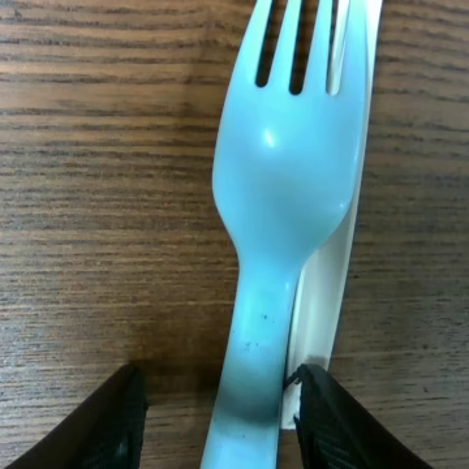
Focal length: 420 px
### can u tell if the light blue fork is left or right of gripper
right

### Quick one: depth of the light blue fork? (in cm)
7.6

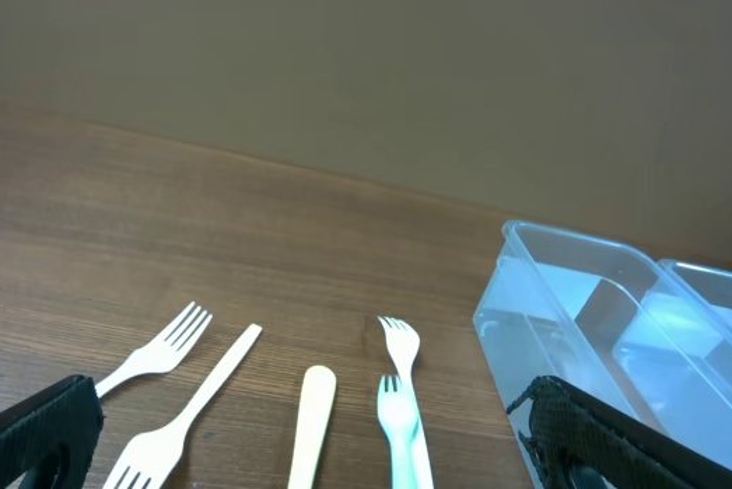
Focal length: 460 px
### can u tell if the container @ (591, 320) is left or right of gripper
right

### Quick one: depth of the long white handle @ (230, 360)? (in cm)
31.3

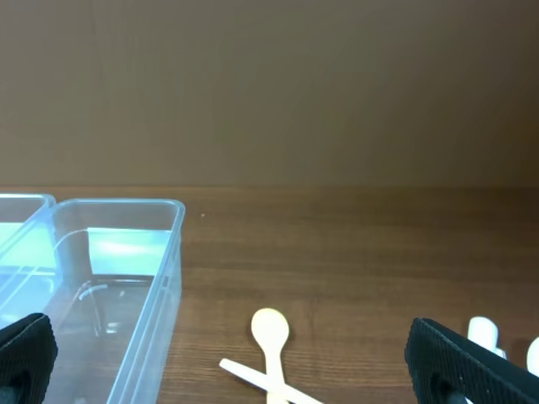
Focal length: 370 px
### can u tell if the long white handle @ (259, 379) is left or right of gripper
right

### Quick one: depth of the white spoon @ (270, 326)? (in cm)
33.9

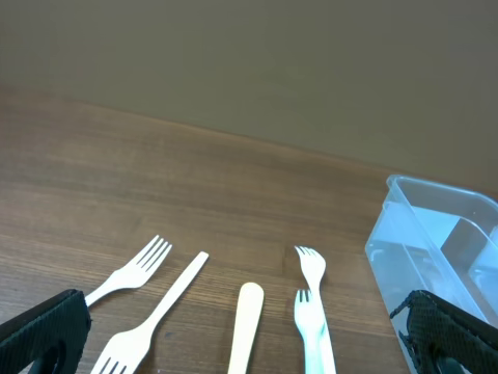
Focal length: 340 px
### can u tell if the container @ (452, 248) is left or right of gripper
right

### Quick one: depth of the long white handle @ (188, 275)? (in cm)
31.7

